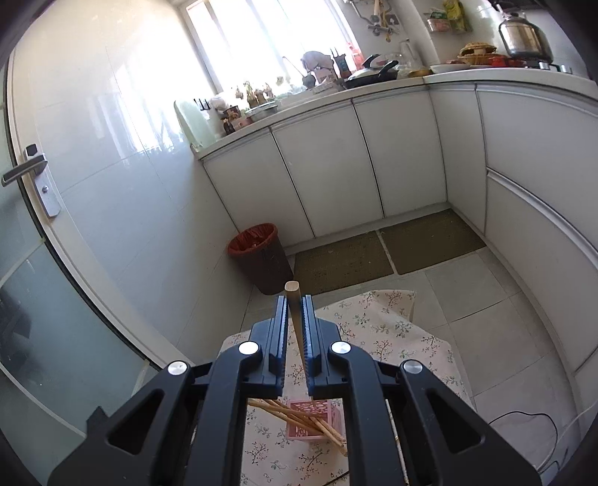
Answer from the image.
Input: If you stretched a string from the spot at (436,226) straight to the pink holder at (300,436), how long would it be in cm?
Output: about 118.6 centimetres
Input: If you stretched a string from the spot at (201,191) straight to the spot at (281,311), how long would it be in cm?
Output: about 108.0 centimetres
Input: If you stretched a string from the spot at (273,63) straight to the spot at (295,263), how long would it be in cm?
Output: about 143.0 centimetres
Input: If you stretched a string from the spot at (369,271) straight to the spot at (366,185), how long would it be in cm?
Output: about 43.2 centimetres
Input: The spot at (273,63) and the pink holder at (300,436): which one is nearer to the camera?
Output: the pink holder at (300,436)
